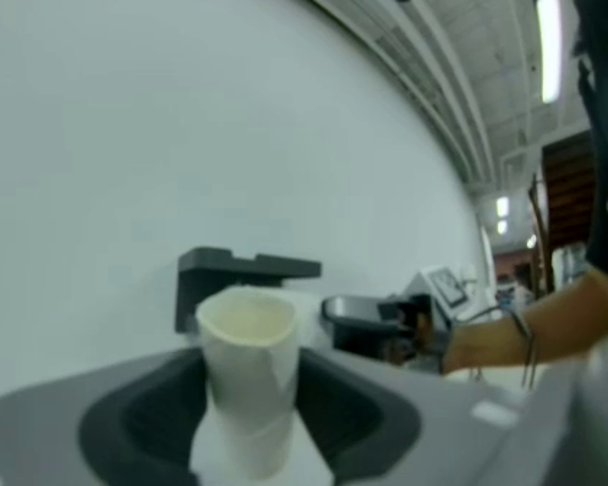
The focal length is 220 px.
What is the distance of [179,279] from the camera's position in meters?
0.23

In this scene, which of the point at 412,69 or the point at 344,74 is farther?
the point at 412,69

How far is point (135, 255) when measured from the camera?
20.2 centimetres

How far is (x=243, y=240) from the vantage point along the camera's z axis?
310 millimetres

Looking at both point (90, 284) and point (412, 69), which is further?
point (412, 69)

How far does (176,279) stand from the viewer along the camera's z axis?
9.17 inches

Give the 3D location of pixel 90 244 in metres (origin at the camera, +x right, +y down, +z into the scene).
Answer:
(-0.232, 0.002, 0.167)

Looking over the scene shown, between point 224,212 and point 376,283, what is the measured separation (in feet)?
1.38

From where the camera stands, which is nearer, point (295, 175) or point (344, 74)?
point (295, 175)

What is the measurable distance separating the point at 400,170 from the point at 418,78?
146.6cm

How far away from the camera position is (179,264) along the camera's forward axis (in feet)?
0.76

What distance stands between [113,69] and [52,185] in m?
0.22

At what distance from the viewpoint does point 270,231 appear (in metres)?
0.35

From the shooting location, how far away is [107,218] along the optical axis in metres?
0.18

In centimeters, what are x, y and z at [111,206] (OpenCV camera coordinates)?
(-22.1, -4.4, 19.0)

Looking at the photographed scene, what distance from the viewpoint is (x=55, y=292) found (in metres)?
0.13

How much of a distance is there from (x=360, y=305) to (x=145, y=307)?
0.24m

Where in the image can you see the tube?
(250, 365)
